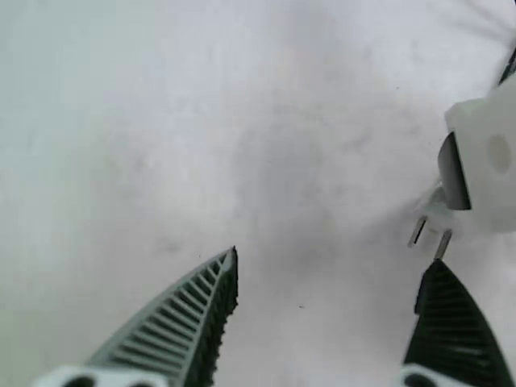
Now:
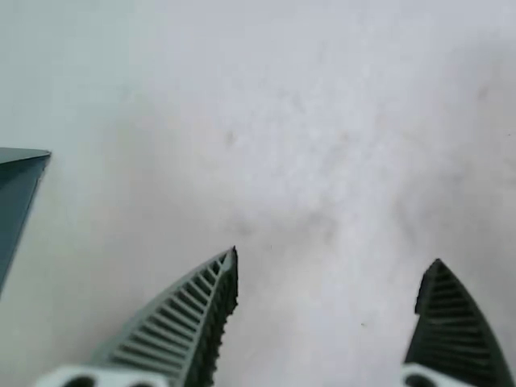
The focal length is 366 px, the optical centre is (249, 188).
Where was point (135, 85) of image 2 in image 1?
[38, 133]
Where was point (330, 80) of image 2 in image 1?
[222, 78]
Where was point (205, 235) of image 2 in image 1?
[137, 262]
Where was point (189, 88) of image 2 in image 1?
[91, 122]
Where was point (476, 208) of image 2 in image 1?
[385, 163]
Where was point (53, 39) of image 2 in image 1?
out of view
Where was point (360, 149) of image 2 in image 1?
[265, 137]
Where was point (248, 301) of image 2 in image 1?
hidden
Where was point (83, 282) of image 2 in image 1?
[32, 340]
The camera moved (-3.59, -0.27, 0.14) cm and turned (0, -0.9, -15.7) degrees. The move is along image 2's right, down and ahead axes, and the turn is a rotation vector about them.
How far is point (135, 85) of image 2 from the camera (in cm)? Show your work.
Same point in image 1: (38, 133)
Lens distortion: small
Corrected for the turn = (38, 133) rotated by (0, 0.9, 15.7) degrees = (68, 80)
Parallax in x = 68 − 135 = -67 px
Pixels from centre = 68 − 249 = -181 px
Depth = (focal length × move right − pixels from centre × move ahead) ÷ parallax = (366 × (-3.59) − (-181) × 0.14) ÷ (-67) = (-1313.94 − (-25.34)) ÷ (-67) = -1288.6 ÷ (-67) = 19.2 cm
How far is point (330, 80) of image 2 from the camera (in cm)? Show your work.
Same point in image 1: (222, 78)
Lens distortion: small
Corrected for the turn = (222, 78) rotated by (0, 0.9, 15.7) degrees = (258, 76)
Parallax in x = 258 − 330 = -72 px
Pixels from centre = 258 − 249 = 9 px
Depth = (focal length × move right − pixels from centre × move ahead) ÷ parallax = (366 × (-3.59) − 9 × 0.14) ÷ (-72) = (-1313.94 − 1.26) ÷ (-72) = -1315.2 ÷ (-72) = 18.3 cm
